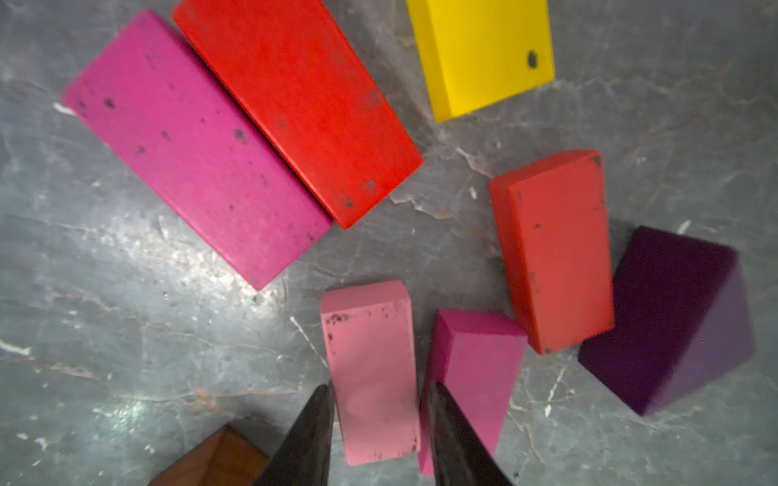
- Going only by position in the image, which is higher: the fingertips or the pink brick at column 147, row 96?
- In the image, the pink brick at column 147, row 96 appears higher than the fingertips.
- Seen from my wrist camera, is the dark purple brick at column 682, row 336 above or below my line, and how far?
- Looks like 2.4 centimeters up.
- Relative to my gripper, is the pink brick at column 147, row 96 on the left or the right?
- Left.
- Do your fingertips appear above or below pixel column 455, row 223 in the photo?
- The fingertips appear below pixel column 455, row 223 in the photo.
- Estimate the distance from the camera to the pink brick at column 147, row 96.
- Looks like 6.3 centimeters.
